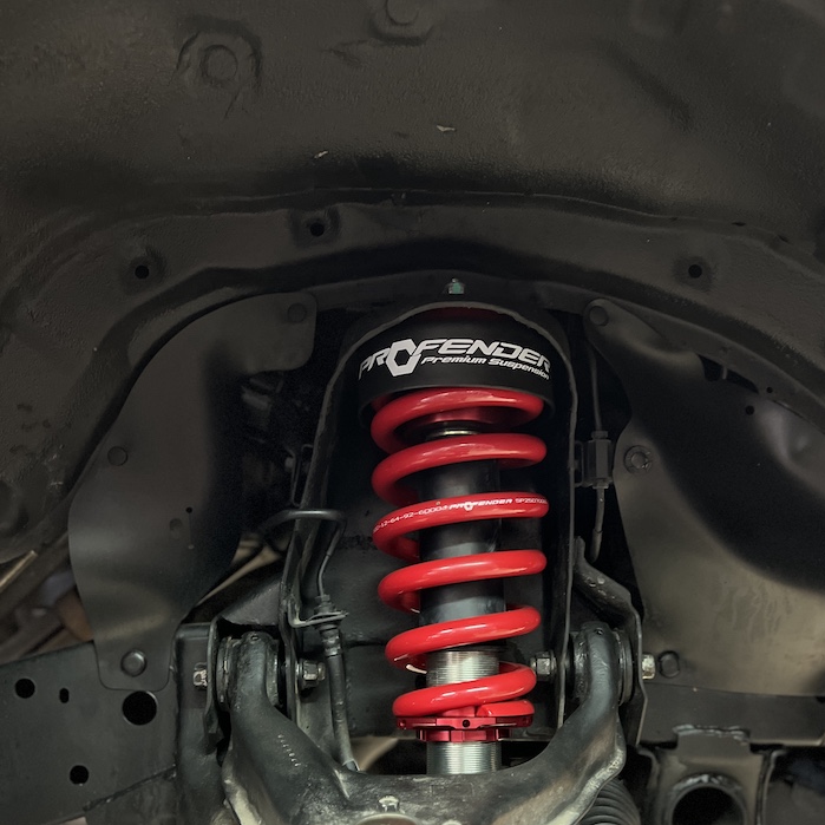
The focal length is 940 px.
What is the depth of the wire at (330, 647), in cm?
68.0
